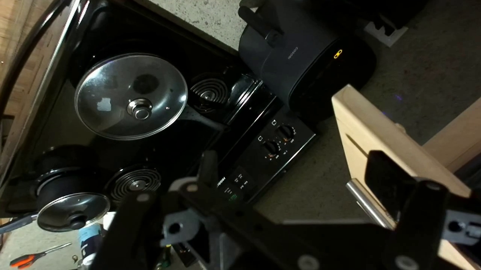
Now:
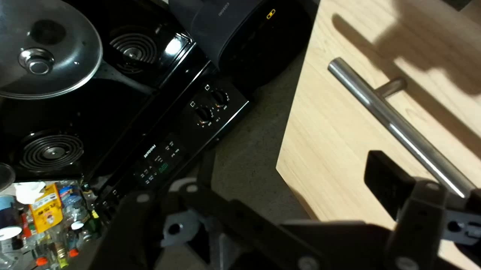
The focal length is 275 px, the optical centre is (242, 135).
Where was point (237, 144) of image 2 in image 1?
[302, 176]
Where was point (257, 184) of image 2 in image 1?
[325, 216]
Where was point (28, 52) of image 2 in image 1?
[134, 102]
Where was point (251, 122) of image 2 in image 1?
[317, 154]
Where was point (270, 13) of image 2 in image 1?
[337, 53]
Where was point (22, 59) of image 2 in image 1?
[129, 109]
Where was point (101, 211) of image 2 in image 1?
hidden
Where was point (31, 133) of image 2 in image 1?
[121, 169]
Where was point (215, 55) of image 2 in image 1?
[285, 93]
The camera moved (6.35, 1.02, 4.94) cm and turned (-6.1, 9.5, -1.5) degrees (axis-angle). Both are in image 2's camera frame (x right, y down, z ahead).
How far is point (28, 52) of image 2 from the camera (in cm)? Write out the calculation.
Match in image 1: (134, 102)
Lens distortion: small
With the camera's turn undone = (134, 102) rotated by (6.1, -9.5, 1.5) degrees = (76, 64)
Disparity in x = 76 - 28 = 48 px
Pixels from centre = 76 - 242 = -166 px
Depth = (focal length * move right - pixels from centre * move ahead) / disparity = (275 * 6.35 - (-166) * 4.94) / 48 = (1746.25 - (-820.04)) / 48 = 2566.29 / 48 = 53.5 cm
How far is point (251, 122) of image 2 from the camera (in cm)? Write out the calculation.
Match in image 1: (317, 154)
Lens distortion: small
With the camera's turn undone = (317, 154) rotated by (6.1, -9.5, 1.5) degrees = (269, 126)
Disparity in x = 269 - 251 = 18 px
Pixels from centre = 269 - 242 = 27 px
Depth = (focal length * move right - pixels from centre * move ahead) / disparity = (275 * 6.35 - 27 * 4.94) / 18 = (1746.25 - 133.38) / 18 = 1612.87 / 18 = 89.6 cm
